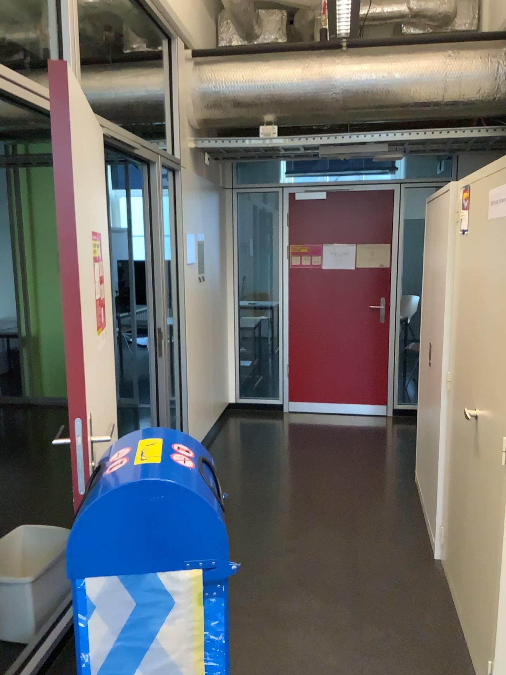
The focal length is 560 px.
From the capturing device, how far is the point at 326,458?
429 cm

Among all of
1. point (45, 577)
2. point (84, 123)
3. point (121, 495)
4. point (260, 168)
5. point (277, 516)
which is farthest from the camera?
point (260, 168)

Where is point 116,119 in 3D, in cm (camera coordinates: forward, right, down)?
(393, -95, -147)

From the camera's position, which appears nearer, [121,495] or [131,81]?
[121,495]

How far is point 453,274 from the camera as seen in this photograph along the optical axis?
2502mm

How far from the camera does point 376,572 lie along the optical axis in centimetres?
277

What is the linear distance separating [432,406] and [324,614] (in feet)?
4.42

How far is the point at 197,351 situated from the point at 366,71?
7.36ft

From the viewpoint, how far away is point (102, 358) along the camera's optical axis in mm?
2010

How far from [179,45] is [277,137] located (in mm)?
907

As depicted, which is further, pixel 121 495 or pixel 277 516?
pixel 277 516

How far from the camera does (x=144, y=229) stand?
3354 millimetres

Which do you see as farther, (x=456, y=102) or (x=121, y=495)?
(x=456, y=102)

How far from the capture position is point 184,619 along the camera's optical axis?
135cm

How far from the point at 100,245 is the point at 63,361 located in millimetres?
653

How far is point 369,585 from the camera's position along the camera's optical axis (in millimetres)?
2666

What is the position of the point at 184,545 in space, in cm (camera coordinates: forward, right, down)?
(132, -16, 51)

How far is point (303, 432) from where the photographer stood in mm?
4957

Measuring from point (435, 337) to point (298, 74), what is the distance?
77.7 inches

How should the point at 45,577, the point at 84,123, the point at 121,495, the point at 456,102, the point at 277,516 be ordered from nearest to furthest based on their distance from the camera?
the point at 121,495
the point at 84,123
the point at 45,577
the point at 277,516
the point at 456,102

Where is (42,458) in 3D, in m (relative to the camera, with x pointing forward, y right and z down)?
(2.44, -0.91, 0.56)

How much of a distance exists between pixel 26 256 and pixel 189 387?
6.44ft

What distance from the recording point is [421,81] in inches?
145
